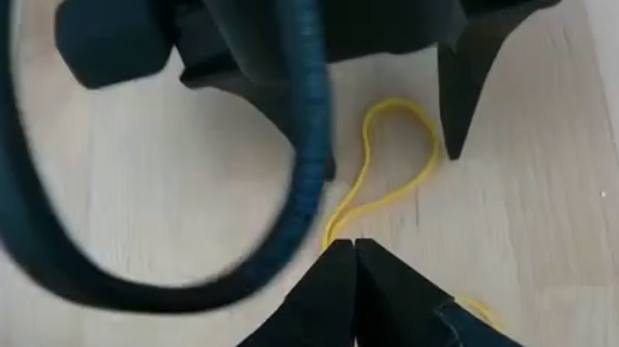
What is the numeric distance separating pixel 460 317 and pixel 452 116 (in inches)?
5.18

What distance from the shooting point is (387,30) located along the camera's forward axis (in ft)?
0.323

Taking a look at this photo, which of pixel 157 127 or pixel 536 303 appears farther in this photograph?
pixel 157 127

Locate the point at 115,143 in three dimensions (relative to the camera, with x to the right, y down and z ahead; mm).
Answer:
(-94, -14, 233)

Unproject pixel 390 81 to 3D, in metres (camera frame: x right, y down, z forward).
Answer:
(0.036, -0.042, 0.219)

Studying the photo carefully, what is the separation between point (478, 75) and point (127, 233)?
165 mm

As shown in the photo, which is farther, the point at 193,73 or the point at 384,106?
the point at 384,106

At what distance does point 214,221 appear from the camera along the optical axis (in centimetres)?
21.6

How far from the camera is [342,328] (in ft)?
0.215

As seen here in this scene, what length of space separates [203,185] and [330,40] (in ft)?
0.446

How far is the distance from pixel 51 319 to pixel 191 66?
0.139 metres

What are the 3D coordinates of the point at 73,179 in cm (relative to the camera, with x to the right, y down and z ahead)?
(-11.4, 0.3, 23.2)

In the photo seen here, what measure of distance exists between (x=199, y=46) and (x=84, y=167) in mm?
108

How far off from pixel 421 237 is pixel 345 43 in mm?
120

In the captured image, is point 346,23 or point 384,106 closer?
point 346,23

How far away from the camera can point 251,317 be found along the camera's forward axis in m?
0.204

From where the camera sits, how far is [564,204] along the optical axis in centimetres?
19.5

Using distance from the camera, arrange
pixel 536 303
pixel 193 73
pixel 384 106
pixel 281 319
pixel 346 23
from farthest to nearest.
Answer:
pixel 384 106, pixel 536 303, pixel 193 73, pixel 346 23, pixel 281 319

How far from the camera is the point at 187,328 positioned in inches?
8.14

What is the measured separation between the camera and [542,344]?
184 mm

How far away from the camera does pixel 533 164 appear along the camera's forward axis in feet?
0.660

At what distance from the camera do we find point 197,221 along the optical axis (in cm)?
21.8

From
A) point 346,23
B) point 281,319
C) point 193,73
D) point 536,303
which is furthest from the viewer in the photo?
point 536,303
